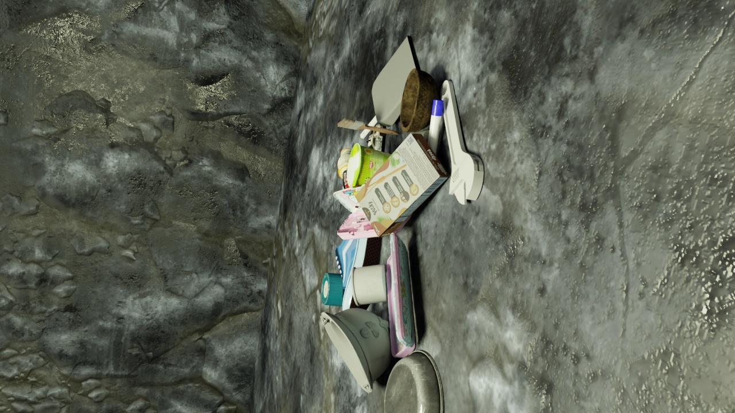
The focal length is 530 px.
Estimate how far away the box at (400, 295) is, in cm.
102.2
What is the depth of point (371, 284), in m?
1.10
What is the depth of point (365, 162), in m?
1.12
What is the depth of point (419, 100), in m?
0.99
